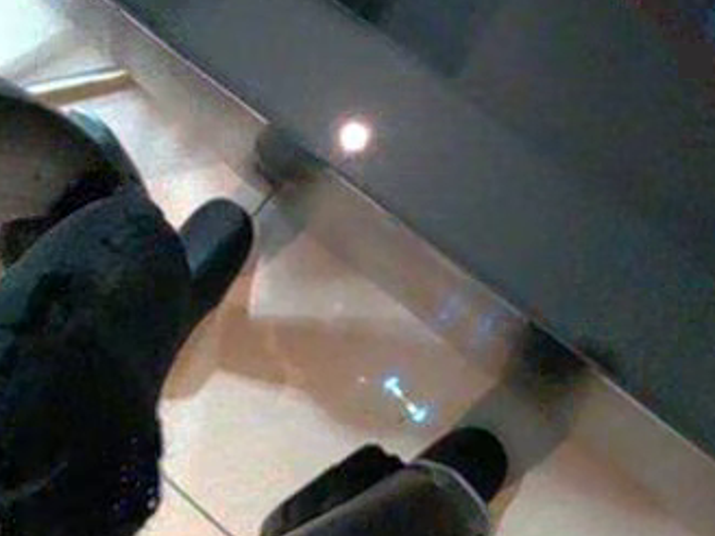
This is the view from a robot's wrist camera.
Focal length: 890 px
* **depth reading for point (234, 519):** 28.6 inches.
* **point (491, 430) camera depth:** 27.9 inches.
* **distance from camera to point (415, 517):** 13.2 inches.
* **which farther point (530, 334) or point (253, 221):** Point (253, 221).
* **point (227, 349) camera distance:** 29.7 inches.
* **Euclidean point (530, 199)–point (491, 430):** 20.8 inches.
* **point (530, 199) distance from lens:** 8.1 inches.
